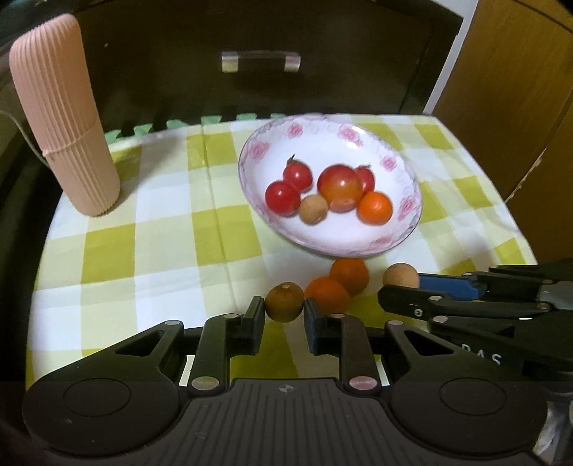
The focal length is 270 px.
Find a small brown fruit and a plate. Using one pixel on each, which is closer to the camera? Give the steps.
Small brown fruit: pixel (313, 209), depth ≈ 22.1 cm
Plate: pixel (321, 141), depth ≈ 29.0 cm
Depths: 22.1 < 29.0
Answer: small brown fruit
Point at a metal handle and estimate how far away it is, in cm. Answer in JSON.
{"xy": [251, 60], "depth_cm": 24.4}
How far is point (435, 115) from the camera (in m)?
0.80
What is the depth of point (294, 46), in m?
0.25
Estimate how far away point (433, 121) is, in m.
0.37
